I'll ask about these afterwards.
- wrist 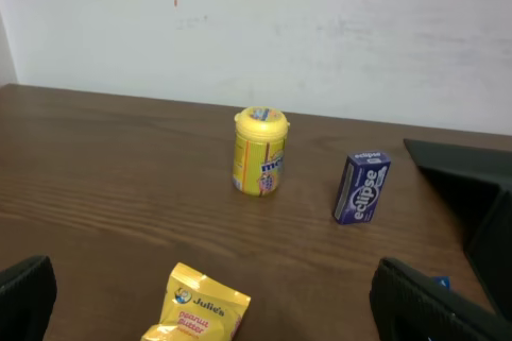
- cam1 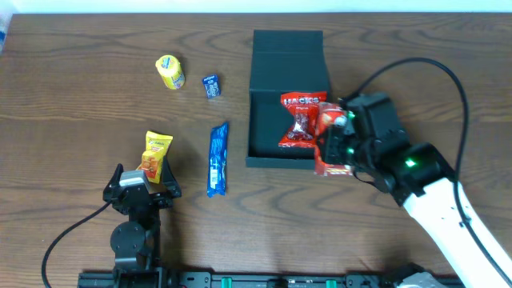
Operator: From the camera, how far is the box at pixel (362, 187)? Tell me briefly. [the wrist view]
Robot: Looks like 13.2 inches.
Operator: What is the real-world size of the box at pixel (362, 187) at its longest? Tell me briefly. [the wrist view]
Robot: Maybe 3.1 inches.
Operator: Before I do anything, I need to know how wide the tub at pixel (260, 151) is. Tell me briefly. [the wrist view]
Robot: 2.1 inches wide.
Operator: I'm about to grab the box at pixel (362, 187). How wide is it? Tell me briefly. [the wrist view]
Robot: Best guess: 1.6 inches.
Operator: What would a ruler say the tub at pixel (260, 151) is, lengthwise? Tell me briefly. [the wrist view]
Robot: Around 3.9 inches long.
